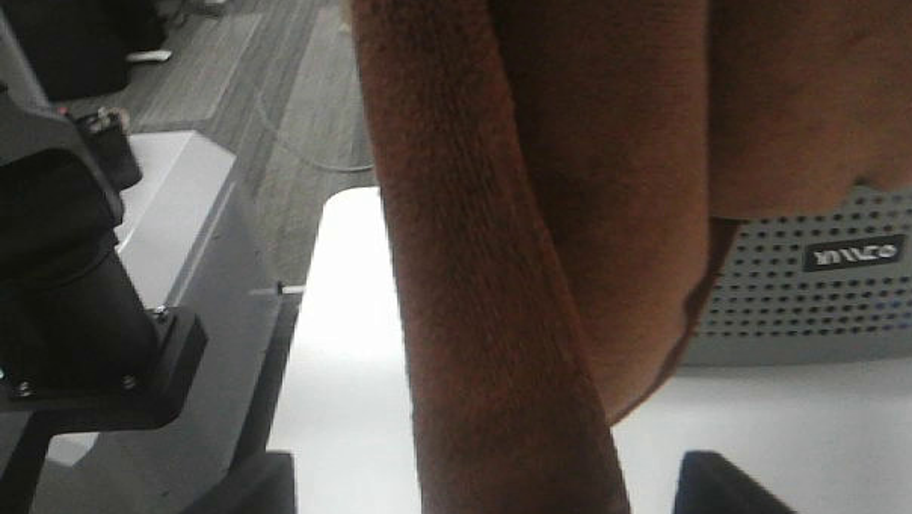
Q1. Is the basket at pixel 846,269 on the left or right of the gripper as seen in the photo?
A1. right

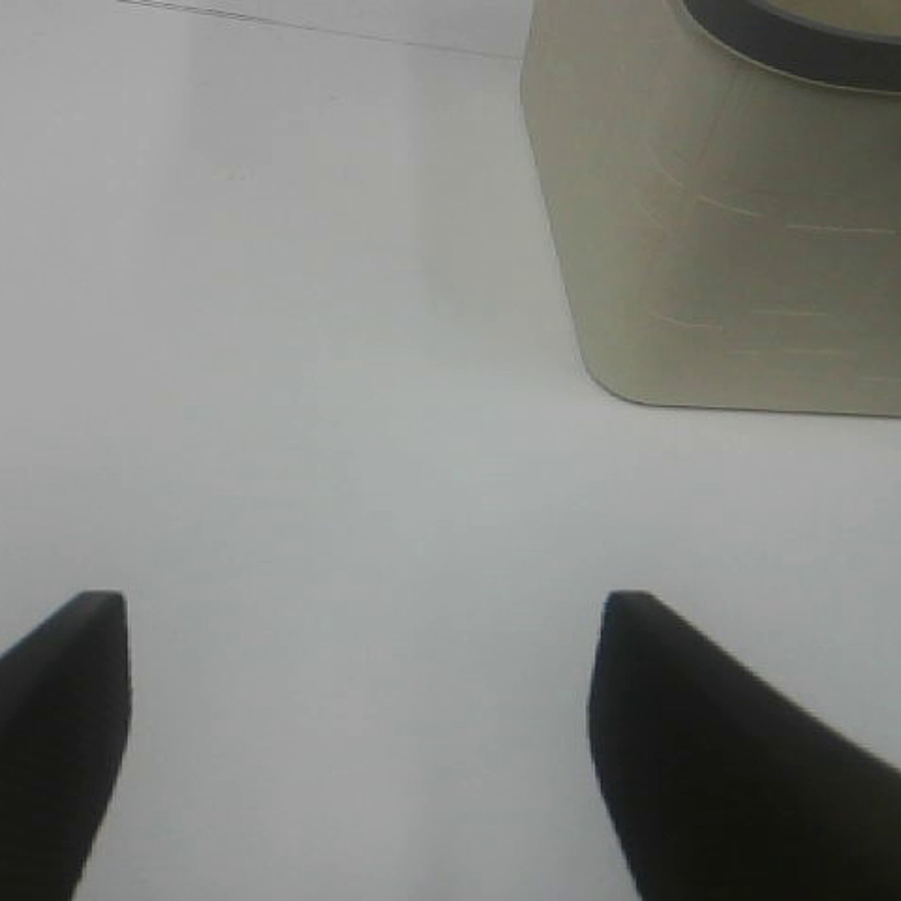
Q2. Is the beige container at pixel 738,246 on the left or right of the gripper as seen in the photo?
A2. right

